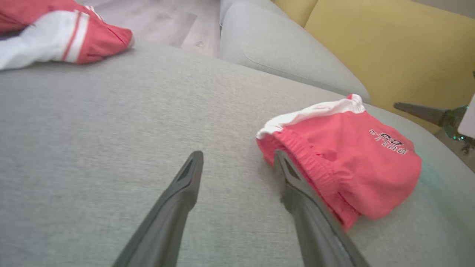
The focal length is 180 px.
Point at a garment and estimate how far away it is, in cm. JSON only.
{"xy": [357, 160], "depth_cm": 18.5}
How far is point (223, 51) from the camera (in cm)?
79.2
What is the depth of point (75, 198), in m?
0.127
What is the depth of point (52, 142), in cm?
14.7
